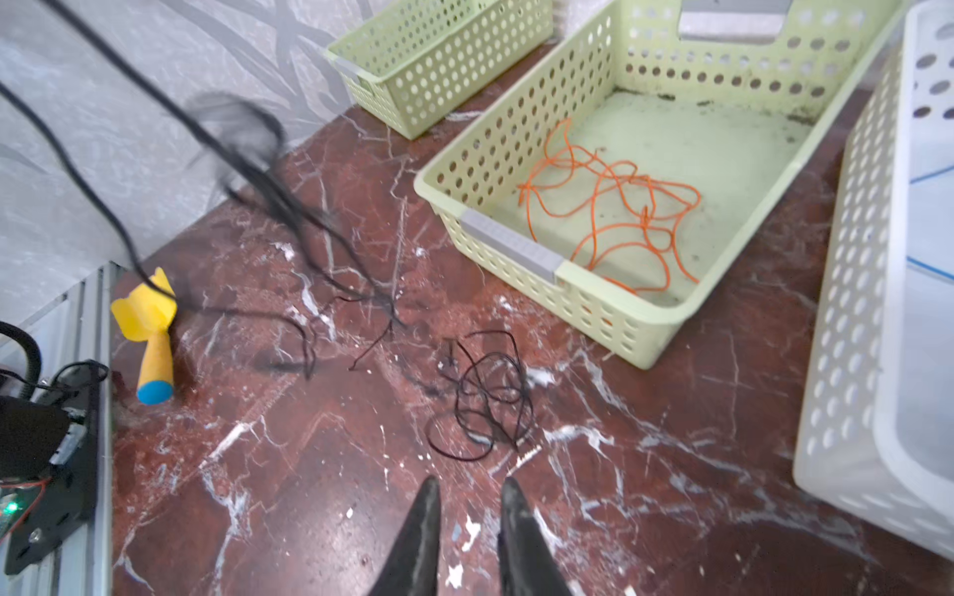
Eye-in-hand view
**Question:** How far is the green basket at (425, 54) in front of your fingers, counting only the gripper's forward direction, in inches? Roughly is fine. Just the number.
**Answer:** 17

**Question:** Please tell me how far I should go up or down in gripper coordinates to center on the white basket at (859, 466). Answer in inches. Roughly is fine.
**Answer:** 1 down

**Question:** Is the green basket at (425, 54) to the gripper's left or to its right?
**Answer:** left

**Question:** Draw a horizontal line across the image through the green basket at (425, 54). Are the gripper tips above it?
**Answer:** no

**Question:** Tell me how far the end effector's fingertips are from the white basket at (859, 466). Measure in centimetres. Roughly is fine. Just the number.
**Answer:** 15

